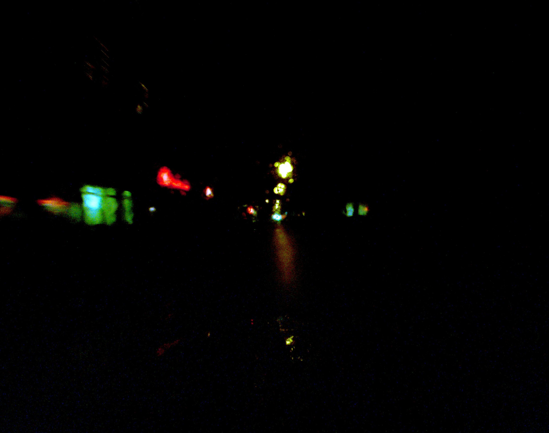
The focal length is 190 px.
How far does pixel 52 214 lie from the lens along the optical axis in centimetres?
797

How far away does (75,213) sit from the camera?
885 cm

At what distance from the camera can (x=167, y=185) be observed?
12668 mm

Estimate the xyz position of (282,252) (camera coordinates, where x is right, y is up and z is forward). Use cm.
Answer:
(29, -151, 855)

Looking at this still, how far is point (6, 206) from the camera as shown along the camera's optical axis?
6785 millimetres

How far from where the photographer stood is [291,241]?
455 inches

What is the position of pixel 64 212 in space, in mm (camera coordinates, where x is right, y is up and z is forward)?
(-9164, 280, 8354)

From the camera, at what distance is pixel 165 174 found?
1230cm

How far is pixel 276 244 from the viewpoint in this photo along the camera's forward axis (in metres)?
10.9

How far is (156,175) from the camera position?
11.6m

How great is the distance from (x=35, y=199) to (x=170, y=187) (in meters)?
7.55

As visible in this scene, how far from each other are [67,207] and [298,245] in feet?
35.6

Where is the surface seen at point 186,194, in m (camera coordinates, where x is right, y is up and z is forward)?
(-7.08, 1.95, 15.40)

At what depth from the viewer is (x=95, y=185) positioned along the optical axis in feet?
31.2
